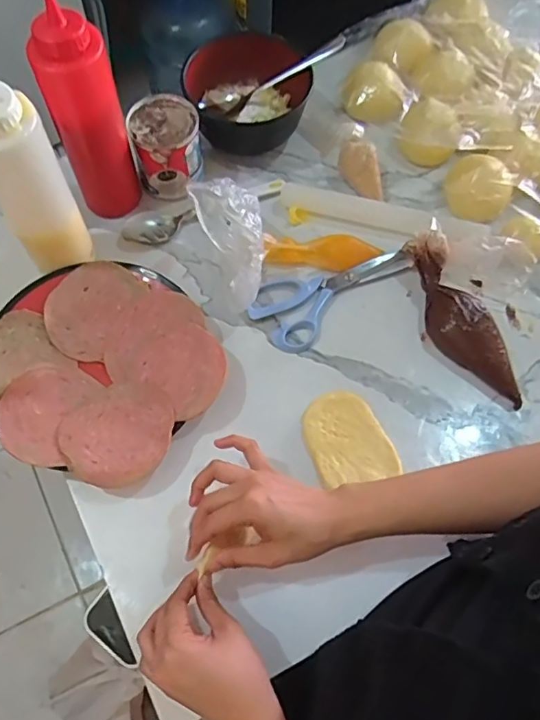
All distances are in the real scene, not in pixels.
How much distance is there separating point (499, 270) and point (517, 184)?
104 millimetres

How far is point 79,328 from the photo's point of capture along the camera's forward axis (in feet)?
1.827

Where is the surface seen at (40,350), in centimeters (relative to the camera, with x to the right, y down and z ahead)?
(-22.7, -0.9, 53.8)

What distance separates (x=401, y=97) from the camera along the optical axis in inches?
25.93

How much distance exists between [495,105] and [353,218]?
196 mm

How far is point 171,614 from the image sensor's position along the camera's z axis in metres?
0.397

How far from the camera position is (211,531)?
0.416m

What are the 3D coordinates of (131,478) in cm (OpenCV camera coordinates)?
(-12.0, 10.3, 47.0)

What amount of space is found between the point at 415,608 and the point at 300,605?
127 millimetres

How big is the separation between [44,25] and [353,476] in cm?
45.8

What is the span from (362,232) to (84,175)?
30.5 centimetres

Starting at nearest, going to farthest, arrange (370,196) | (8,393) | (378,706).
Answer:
(378,706) → (8,393) → (370,196)

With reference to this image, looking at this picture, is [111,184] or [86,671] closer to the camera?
[111,184]

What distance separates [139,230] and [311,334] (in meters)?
0.221

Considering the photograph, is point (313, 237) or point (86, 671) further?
point (86, 671)

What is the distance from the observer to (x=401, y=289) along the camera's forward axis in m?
0.594

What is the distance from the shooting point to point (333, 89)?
2.317 ft

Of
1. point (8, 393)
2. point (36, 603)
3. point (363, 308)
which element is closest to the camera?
point (8, 393)

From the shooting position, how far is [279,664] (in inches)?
17.40

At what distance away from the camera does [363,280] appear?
23.48 inches

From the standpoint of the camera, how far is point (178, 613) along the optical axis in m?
0.394

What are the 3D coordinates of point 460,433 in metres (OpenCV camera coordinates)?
(0.181, 0.071, 0.530)

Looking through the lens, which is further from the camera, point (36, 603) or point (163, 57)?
point (163, 57)
